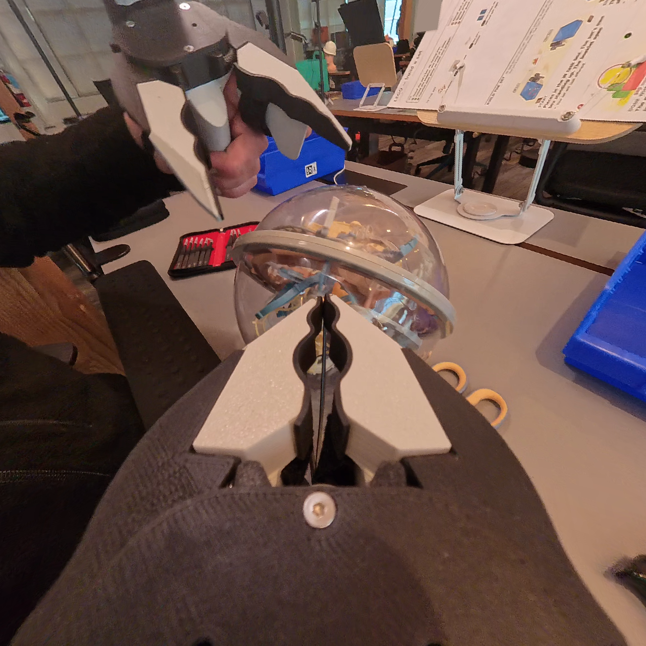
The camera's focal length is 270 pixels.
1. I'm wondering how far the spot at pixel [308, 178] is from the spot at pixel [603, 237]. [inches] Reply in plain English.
About 26.3 inches apart.
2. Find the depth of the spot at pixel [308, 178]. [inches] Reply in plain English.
Somewhere near 30.8 inches.
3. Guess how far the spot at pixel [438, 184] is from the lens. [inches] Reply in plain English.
The camera is 27.1 inches from the spot at pixel [438, 184].
